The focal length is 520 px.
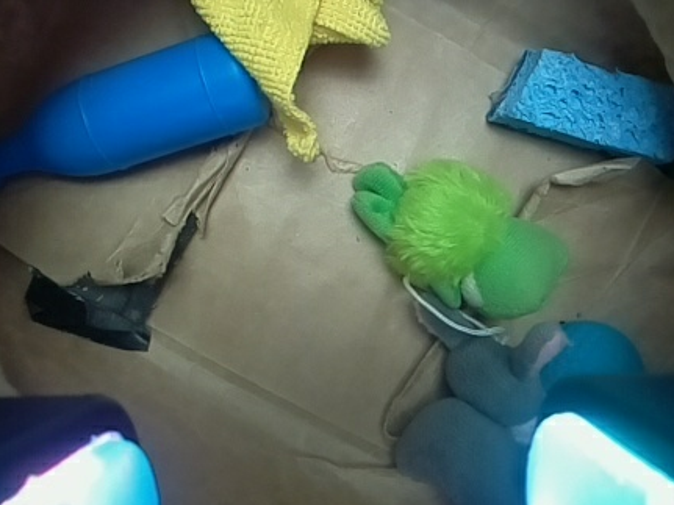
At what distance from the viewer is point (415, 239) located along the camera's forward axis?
169mm

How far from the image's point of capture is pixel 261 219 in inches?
7.73

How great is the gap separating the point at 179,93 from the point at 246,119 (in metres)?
0.02

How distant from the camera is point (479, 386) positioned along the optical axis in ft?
0.57

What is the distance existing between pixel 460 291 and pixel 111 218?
129mm

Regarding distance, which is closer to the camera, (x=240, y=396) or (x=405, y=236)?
(x=405, y=236)

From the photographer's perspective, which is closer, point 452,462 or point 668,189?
point 452,462

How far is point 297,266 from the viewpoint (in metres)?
0.20

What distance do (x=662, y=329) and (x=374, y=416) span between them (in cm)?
11.6

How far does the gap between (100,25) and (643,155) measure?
0.20 metres

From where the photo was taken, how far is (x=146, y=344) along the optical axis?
0.20 metres

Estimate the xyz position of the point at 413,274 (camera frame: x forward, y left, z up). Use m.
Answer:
(0.178, -0.026, -0.007)

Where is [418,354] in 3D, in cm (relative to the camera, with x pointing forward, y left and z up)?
(20.6, -3.2, -4.0)

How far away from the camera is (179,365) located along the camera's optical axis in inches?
7.89

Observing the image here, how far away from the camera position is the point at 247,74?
0.15 m

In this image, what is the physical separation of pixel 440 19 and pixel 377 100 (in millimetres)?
39

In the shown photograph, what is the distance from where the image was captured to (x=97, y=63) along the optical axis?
18.6 centimetres

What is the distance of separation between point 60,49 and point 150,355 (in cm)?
12.2

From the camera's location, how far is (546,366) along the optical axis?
17.5 cm

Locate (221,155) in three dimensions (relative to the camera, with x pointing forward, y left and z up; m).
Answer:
(0.186, 0.042, 0.035)
